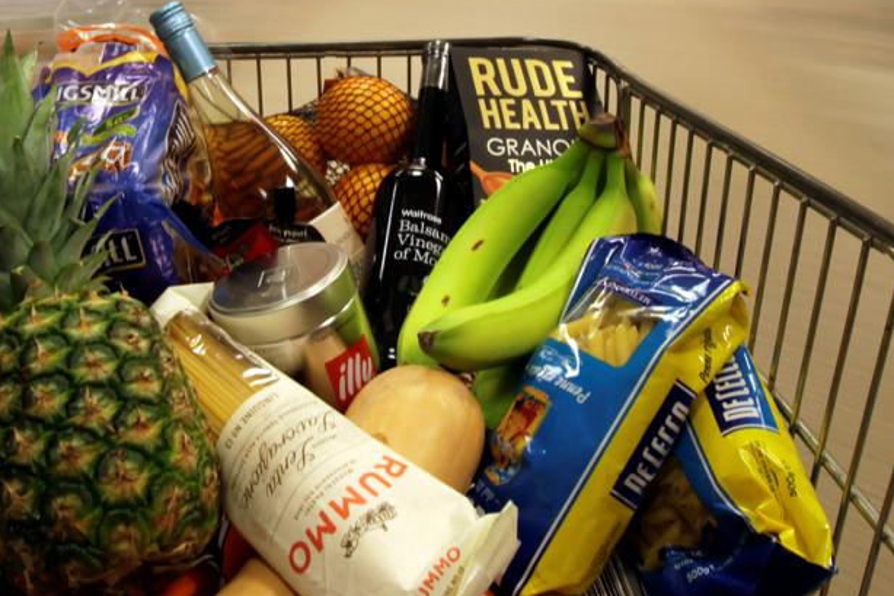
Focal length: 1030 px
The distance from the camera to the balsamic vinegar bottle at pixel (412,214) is 26 inches.
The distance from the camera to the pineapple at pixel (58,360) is 18 inches.
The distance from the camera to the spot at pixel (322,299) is 22 inches.
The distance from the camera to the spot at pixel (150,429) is 17 inches.
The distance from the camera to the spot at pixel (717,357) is 19 inches.
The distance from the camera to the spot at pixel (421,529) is 16 inches.
